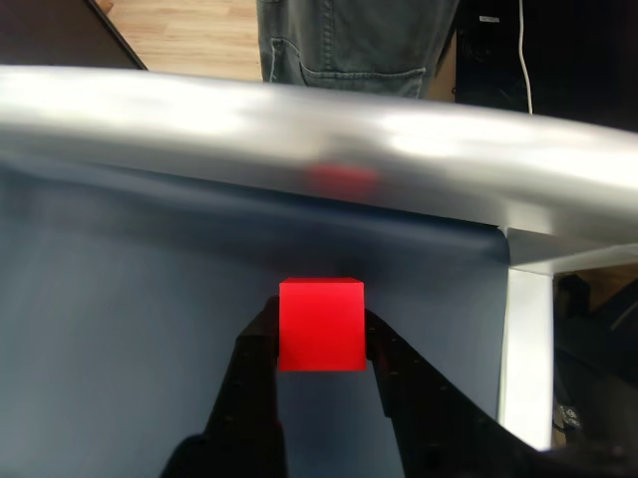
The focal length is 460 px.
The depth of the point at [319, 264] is 7.9 inches.
